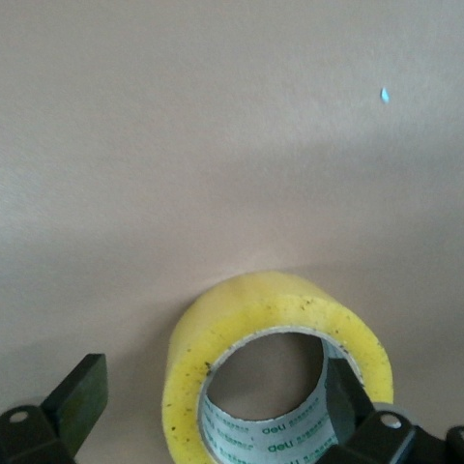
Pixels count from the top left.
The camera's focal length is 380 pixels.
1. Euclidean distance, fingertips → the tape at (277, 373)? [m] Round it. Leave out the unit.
0.07
